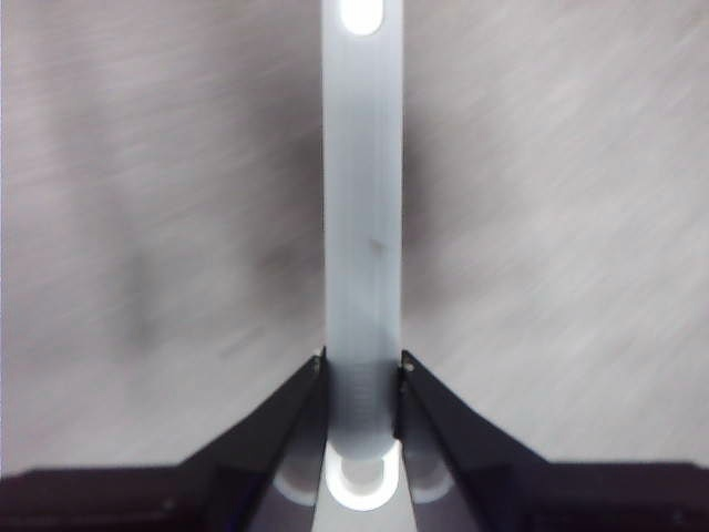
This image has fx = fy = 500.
depth gap the surface at (458, 123) vs the surface at (119, 456)	3.9 cm
distance from camera to the cup brush at (363, 223)	11.2 cm
camera-to-surface at (165, 190) distance	23.9 cm
camera range to the surface at (484, 298)	23.8 cm
measured depth of the surface at (372, 72)	10.8 cm
the surface at (418, 201) z distance from camera	24.5 cm
